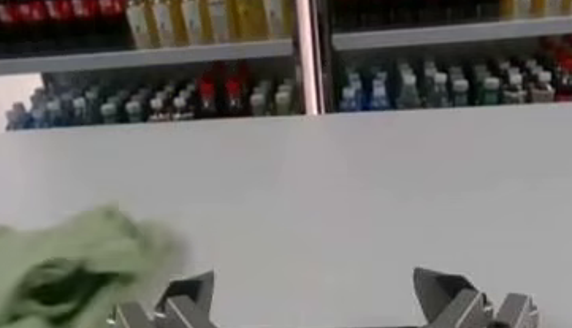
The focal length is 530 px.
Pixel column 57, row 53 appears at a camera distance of 149.6 cm.
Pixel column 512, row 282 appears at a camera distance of 32.4 cm.
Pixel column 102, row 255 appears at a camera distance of 38.7 cm.
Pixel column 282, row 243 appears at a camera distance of 39.9 cm.
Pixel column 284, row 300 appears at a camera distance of 33.8 cm.
